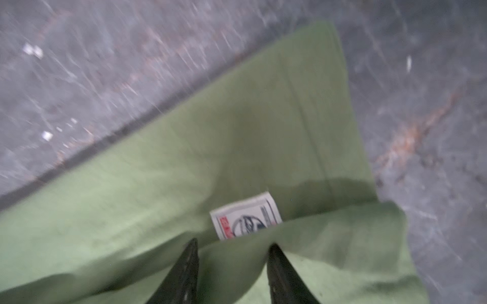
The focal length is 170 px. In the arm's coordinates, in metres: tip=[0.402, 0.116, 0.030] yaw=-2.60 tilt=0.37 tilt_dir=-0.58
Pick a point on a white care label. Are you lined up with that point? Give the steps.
White care label: at (239, 219)
Going straight down, the gripper lands at: (235, 233)
Gap right in the image ≈ 0.003 m
Gap up in the image ≈ 0.009 m
Image right, in the arm's axes = (cos(yaw), sin(yaw)) = (cos(-2.60), sin(-2.60)) = (-0.857, -0.516)
Image up, in the arm's axes = (-sin(yaw), cos(yaw)) = (0.516, -0.857)
Move = gap right · image right + gap up · image up = 0.003 · (-0.857, -0.516) + 0.009 · (0.516, -0.857) = (0.002, -0.009) m
Goal = tip + move = (0.402, 0.116) + (0.002, -0.009) = (0.404, 0.107) m
Length of the move = √(0.002² + (-0.009)²) = 0.009 m
Lined up (within 0.02 m)? 0.009 < 0.02, so yes
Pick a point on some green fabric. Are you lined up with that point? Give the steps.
Green fabric: at (93, 239)
Going straight down, the gripper lands at: (235, 233)
Gap right in the image ≈ -0.099 m
Gap up in the image ≈ -0.011 m
Image right, in the arm's axes = (cos(yaw), sin(yaw)) = (cos(-2.60), sin(-2.60)) = (-0.857, -0.516)
Image up, in the arm's axes = (-sin(yaw), cos(yaw)) = (0.516, -0.857)
Move = gap right · image right + gap up · image up = -0.099 · (-0.857, -0.516) + (-0.011) · (0.516, -0.857) = (0.079, 0.061) m
Goal = tip + move = (0.402, 0.116) + (0.079, 0.061) = (0.481, 0.177) m
Length of the move = √(0.079² + 0.061²) = 0.100 m
Lined up (within 0.02 m)? 0.100 ≥ 0.02, so no
